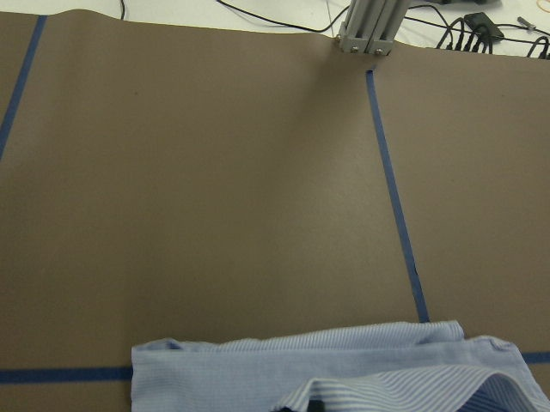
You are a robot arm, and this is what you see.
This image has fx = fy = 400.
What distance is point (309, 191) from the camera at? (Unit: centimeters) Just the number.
41.2
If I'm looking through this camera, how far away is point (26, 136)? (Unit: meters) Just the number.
0.395
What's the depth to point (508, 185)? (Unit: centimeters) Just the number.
45.4
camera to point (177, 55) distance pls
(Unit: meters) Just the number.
0.475
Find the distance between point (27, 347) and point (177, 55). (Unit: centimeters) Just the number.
34.3
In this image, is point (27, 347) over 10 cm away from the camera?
yes
